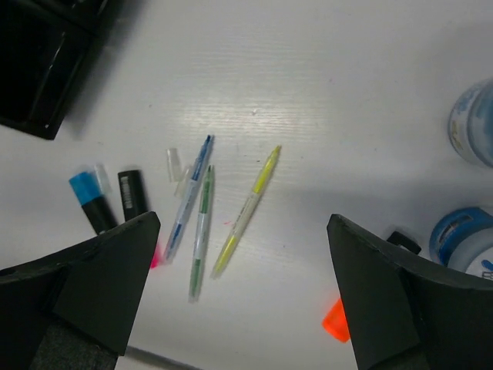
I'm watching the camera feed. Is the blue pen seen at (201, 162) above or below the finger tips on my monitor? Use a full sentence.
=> The blue pen seen at (201, 162) appears above the finger tips in the shot.
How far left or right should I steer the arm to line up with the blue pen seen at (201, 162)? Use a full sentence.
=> Lining my fingers up with the blue pen seen at (201, 162) takes a sideways move of 1.7 inches to the left.
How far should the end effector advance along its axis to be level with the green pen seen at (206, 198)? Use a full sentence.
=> Measured along the approach axis, the fingertips are short of the green pen seen at (206, 198) by 3.7 inches.
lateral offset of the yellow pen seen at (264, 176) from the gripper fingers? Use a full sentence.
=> The lateral move that lines the hand up with the yellow pen seen at (264, 176) is 0.6 inches to the right.
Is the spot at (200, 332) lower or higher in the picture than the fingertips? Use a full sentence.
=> The spot at (200, 332) is lower in the picture.
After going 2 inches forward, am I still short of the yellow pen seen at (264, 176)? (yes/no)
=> yes
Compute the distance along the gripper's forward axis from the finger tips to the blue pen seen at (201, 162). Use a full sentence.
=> The axial distance from the jaws to the blue pen seen at (201, 162) is 4.6 inches.
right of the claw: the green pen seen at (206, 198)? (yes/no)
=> no
